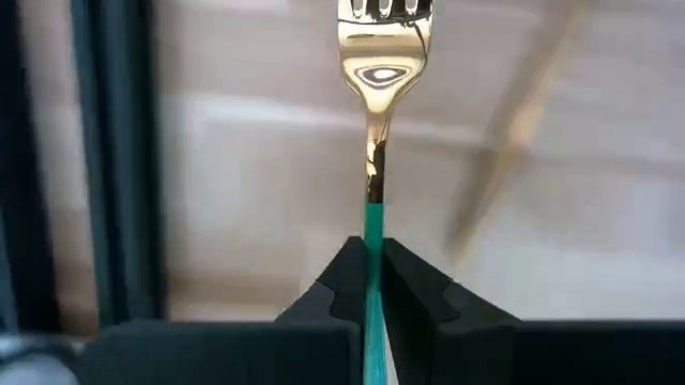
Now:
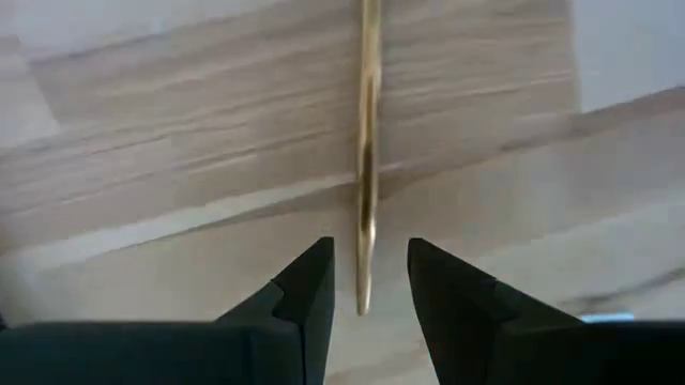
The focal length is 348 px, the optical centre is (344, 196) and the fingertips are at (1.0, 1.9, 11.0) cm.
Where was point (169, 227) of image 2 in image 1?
[306, 120]
